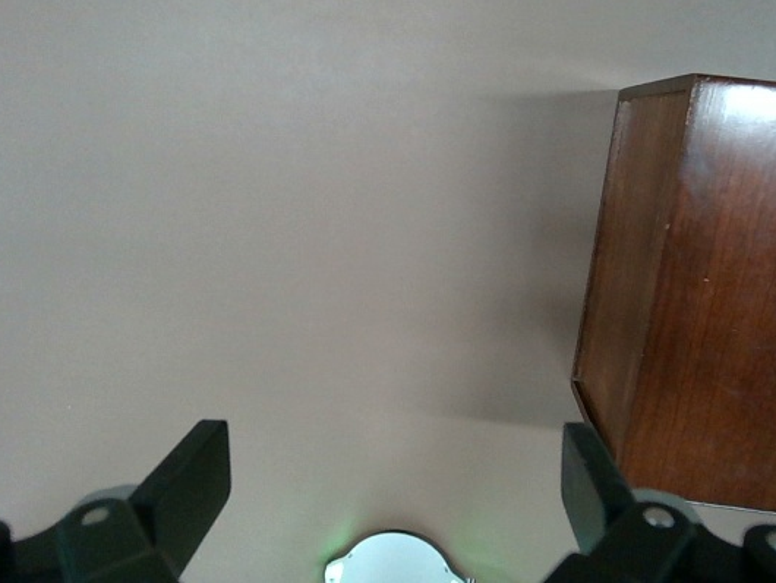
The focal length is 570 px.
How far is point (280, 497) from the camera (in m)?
0.738
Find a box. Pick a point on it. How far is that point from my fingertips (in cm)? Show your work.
Where the fingertips would meet: at (395, 452), depth ~ 16.4 cm
Box: at (750, 305), depth ~ 43.6 cm
Forward = object depth - fingertip depth = 43.6 - 16.4 = 27.2 cm
Right of the fingertips ~ 25.8 cm
Down from the fingertips ~ -1.0 cm
Distance = sqrt(forward**2 + right**2 + down**2) = sqrt(27.2**2 + 25.8**2 + (-1.0)**2) = 37.5 cm
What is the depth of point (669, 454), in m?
0.464
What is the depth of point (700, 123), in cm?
41.4
